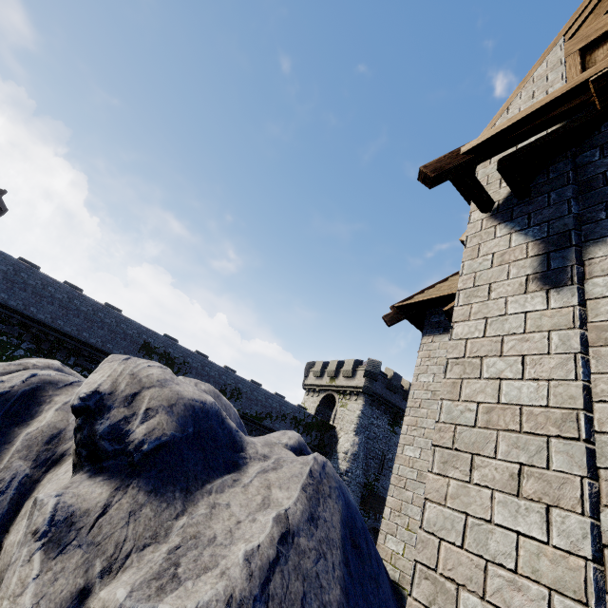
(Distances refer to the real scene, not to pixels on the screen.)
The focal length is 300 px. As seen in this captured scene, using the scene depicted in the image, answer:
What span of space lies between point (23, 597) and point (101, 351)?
2130cm

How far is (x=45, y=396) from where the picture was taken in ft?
11.9

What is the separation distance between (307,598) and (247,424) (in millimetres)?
23483

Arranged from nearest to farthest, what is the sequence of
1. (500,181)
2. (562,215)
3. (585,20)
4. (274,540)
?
(274,540) < (562,215) < (500,181) < (585,20)

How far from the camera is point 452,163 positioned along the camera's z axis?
2838mm

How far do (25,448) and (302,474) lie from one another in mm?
2872

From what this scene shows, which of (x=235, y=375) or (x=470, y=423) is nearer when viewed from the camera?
(x=470, y=423)

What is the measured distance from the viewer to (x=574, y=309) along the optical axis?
6.98ft

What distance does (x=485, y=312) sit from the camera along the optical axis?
265 cm

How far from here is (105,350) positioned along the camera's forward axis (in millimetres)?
19625

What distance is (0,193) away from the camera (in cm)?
1978

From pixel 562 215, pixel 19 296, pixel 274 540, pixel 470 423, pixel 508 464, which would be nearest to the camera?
pixel 508 464

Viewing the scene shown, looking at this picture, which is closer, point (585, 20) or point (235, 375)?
point (585, 20)

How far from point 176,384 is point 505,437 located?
123 inches

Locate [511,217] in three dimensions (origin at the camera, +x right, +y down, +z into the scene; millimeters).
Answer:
(2055, -861, 3010)

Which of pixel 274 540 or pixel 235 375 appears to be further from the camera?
pixel 235 375

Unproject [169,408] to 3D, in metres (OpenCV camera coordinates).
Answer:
(-1.34, 1.03, 3.02)

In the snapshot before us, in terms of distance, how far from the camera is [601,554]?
148 cm

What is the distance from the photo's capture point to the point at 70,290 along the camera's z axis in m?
19.2

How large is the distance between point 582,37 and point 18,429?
7.87 metres

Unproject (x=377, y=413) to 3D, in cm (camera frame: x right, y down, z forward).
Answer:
(692, 1031, 2858)

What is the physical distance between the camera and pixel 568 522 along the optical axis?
159 cm

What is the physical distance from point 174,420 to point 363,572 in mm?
2800
